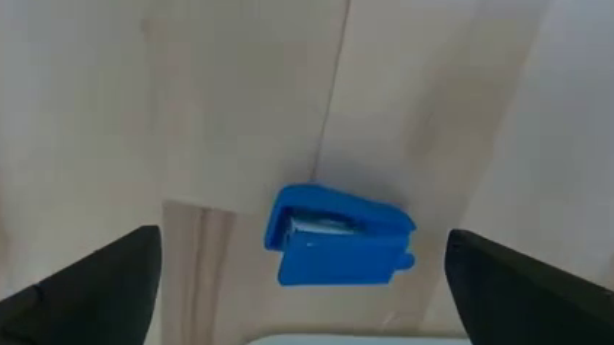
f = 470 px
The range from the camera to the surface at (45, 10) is 11.5 centimeters.
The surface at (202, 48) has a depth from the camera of 11.9 centimeters.
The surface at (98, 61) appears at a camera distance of 12.1 centimeters.
